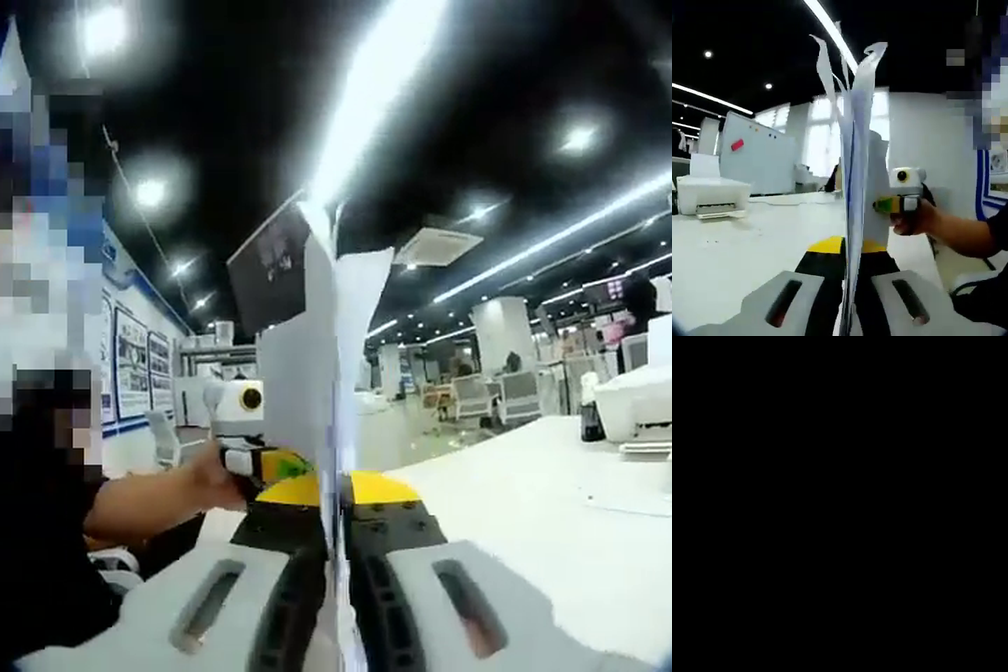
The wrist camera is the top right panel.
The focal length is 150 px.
Operator: Between the surface at (727, 153) and the whiteboard seen at (753, 161), what's closest to the camera?
Robot: The surface at (727, 153)
Operator: At what distance from the camera does the surface at (814, 128) appear?
Robot: Approximately 3.038 meters
Operator: Depth-wise, the surface at (889, 240) or the surface at (916, 161): which comes first?
Robot: The surface at (889, 240)
Operator: How far does the camera sit from the surface at (803, 112)?
Robot: Approximately 3.206 meters
Operator: What depth does the camera see the surface at (723, 203) at?
Robot: Approximately 0.575 meters
Operator: how about the surface at (952, 259), is it farther than 3 meters from the camera
Robot: No
